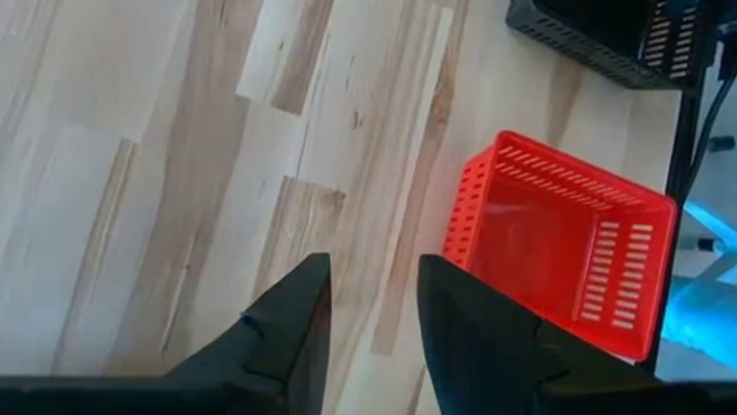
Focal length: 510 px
Based on the image, should the gripper go right or left to line up with the red basket at (560, 230)? right
Determine whether a 10 cm forward translation of the gripper leaves the fingertips short of the point level with the red basket at (560, 230). Answer yes or no. Yes.
